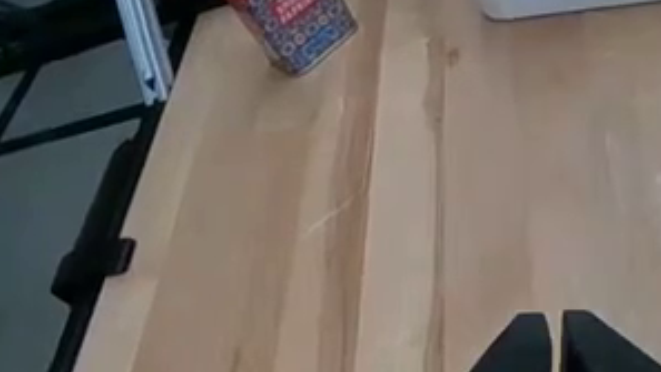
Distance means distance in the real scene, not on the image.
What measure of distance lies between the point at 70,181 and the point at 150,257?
6.211 feet

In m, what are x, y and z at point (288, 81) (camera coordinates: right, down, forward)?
(-0.028, -0.076, 0.550)

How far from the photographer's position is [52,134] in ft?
8.13

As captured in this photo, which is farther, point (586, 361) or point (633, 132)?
point (633, 132)

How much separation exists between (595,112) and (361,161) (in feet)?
0.48

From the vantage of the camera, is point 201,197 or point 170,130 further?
point 170,130

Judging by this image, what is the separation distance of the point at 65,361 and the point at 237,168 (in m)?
0.16

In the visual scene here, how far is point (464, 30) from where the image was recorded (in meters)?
0.49

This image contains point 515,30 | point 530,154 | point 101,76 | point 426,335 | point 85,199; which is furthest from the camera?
point 101,76

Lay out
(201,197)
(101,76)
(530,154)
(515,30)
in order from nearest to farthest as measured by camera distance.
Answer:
(530,154), (515,30), (201,197), (101,76)

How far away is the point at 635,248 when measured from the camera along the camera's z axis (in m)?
0.33

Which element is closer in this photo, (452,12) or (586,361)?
(586,361)

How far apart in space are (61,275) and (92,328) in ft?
0.20

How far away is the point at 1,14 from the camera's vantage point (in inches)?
30.66

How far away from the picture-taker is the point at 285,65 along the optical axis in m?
0.54

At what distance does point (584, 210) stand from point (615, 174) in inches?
1.06

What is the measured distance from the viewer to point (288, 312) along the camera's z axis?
0.40 meters

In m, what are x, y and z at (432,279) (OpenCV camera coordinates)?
(0.054, 0.049, 0.372)

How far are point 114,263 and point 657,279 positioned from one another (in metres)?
0.34

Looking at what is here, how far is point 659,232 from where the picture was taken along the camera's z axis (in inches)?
12.76

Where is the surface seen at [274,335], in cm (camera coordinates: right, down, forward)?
(-2.8, 8.0, 39.9)

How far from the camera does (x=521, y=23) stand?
0.47m

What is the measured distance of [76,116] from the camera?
2.51 m
